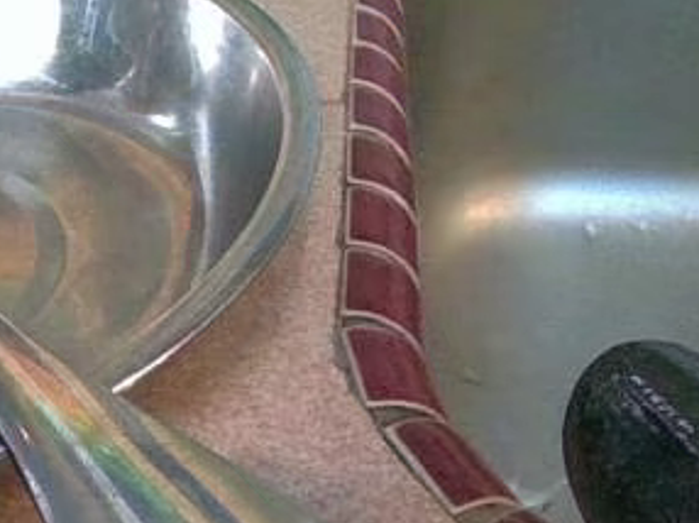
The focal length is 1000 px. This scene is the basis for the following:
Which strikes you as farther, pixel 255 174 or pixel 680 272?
pixel 680 272

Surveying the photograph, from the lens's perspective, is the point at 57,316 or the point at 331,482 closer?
the point at 331,482

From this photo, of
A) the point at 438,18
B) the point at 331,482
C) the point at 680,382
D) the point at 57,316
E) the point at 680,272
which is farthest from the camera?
the point at 680,272

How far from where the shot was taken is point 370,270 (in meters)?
0.178

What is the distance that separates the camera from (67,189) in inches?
7.39

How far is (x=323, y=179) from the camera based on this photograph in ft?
0.650

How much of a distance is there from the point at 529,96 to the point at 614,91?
0.036 meters

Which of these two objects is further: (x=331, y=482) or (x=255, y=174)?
(x=255, y=174)

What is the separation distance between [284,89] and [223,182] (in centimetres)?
1.9

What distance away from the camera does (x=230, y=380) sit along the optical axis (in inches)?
5.99

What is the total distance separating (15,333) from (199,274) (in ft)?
0.144

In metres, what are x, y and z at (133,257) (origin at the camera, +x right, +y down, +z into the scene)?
(-0.039, -0.001, 0.172)

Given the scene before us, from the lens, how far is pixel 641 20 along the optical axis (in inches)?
15.38

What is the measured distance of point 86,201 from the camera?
0.185 metres

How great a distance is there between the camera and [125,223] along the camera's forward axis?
17.9 centimetres

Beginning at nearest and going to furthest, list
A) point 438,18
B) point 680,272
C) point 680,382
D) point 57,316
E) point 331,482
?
point 680,382 → point 331,482 → point 57,316 → point 438,18 → point 680,272

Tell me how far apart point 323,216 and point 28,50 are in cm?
7.3

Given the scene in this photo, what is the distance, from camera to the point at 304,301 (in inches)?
6.64

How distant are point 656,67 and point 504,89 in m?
0.061

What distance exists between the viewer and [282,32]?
0.177 meters

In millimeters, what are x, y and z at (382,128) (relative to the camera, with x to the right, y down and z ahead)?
(6, -28, 218)

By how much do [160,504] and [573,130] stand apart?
0.343m

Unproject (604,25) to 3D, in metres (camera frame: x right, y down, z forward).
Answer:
(0.092, -0.087, 0.390)
